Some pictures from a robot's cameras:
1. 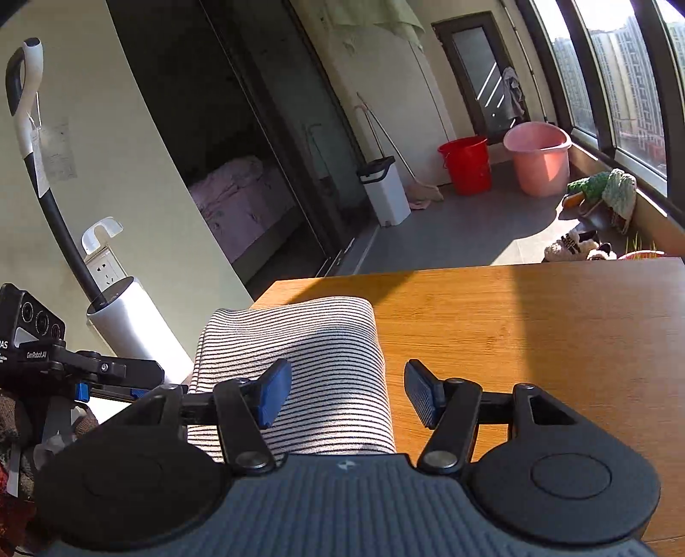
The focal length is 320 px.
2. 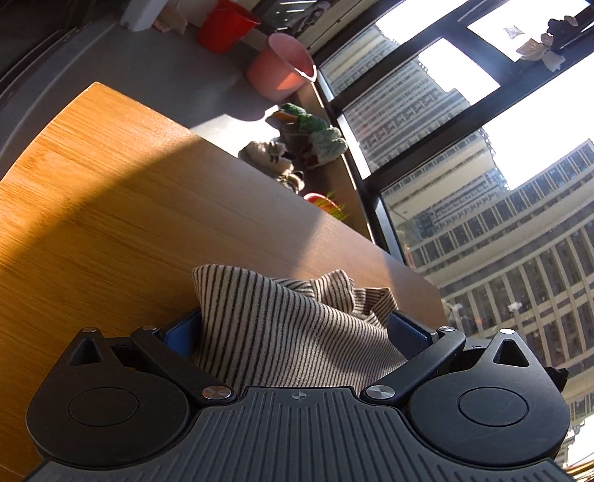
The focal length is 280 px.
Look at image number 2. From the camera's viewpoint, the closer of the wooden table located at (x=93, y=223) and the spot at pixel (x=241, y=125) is the wooden table located at (x=93, y=223).
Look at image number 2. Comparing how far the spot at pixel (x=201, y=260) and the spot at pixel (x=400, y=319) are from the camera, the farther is the spot at pixel (x=201, y=260).
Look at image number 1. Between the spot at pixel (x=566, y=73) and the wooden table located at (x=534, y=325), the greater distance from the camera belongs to the spot at pixel (x=566, y=73).
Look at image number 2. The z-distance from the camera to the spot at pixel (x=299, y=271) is 23.2 centimetres.
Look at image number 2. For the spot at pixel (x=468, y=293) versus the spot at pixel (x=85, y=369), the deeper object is the spot at pixel (x=468, y=293).
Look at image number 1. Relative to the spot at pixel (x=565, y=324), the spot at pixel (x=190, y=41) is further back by 96.2 centimetres.
